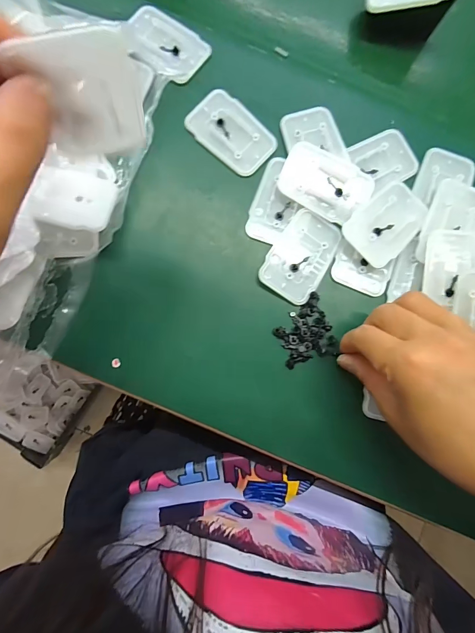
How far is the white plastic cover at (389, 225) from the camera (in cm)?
25.7
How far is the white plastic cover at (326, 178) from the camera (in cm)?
25.9
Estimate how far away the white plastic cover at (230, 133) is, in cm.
26.7
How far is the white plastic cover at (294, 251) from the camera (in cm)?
25.8
